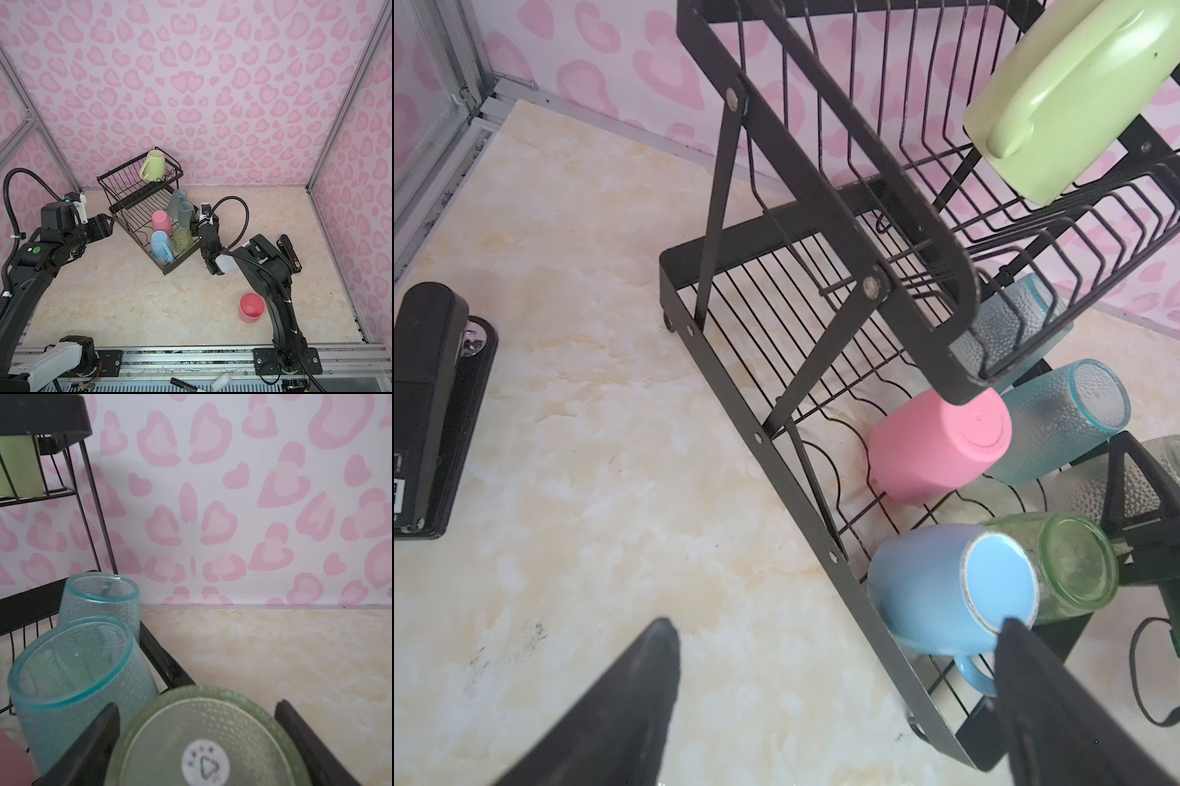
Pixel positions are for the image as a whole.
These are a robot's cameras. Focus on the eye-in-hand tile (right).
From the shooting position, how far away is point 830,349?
205 mm

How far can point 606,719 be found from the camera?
0.231 feet

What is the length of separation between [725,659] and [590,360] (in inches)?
9.55

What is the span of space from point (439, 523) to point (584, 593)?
100mm

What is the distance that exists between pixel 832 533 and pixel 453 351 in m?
0.28

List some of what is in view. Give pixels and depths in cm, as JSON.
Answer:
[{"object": "dish rack", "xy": [765, 436], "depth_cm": 31.6}]

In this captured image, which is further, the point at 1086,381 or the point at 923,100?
the point at 923,100

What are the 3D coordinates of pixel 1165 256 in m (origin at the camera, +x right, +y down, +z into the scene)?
(0.493, -0.167, 0.520)

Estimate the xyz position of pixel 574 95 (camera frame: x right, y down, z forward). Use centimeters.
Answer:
(-22.2, -29.5, 49.2)

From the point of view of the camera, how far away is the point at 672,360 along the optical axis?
0.40m

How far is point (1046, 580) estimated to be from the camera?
0.918ft

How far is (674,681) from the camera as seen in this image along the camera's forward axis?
0.317 feet

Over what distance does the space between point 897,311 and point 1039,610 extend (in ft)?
0.84

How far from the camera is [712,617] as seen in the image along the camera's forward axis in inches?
12.97

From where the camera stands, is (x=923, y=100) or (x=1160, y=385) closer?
(x=923, y=100)

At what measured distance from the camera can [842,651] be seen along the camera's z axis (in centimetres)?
33.9

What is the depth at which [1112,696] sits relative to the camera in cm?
37.2

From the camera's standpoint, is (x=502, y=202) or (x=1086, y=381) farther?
(x=502, y=202)
